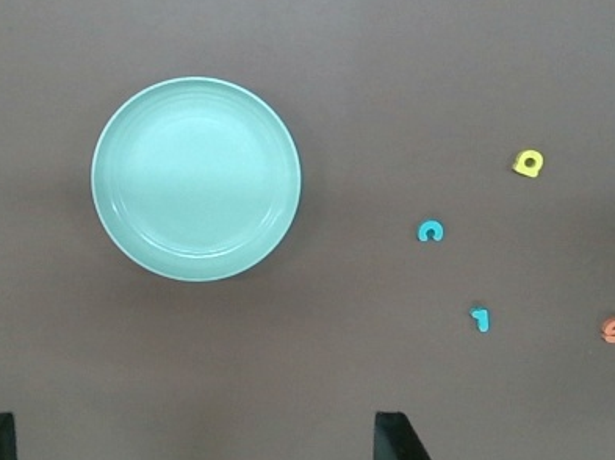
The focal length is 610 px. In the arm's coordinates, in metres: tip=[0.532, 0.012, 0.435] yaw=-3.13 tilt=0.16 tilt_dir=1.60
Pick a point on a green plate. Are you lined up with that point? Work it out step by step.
Green plate: pixel (196, 179)
Going straight down, the gripper lands at: (222, 147)
Error right in the picture ≈ -0.026 m
Error up in the picture ≈ -0.030 m
Picture right, in the arm's axes = (cos(yaw), sin(yaw)) = (cos(-3.13), sin(-3.13)) = (-1.000, -0.012)
Picture up, in the arm's axes = (-sin(yaw), cos(yaw)) = (0.012, -1.000)
Move = error right * picture right + error up * picture up = -0.026 * (-1.000, -0.012) + (-0.030) * (0.012, -1.000) = (0.026, 0.030) m
Goal = tip + move = (0.532, 0.012) + (0.026, 0.030) = (0.558, 0.042) m
Distance to move = sqrt(0.026^2 + 0.030^2) = 0.040 m
Lined up (within 0.02 m)? 0.040 >= 0.02, so no
